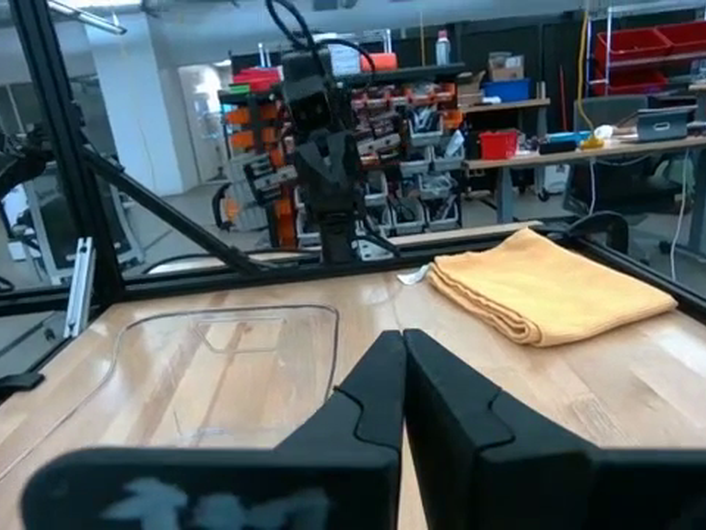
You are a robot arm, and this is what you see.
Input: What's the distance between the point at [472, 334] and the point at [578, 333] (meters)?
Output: 0.09 meters
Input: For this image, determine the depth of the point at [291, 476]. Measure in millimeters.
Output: 36 millimeters
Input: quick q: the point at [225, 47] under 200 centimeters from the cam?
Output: no
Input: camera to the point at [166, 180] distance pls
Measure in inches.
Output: 149 inches
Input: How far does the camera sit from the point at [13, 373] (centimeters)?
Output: 49 centimeters
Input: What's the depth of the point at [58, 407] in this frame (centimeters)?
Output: 42 centimeters
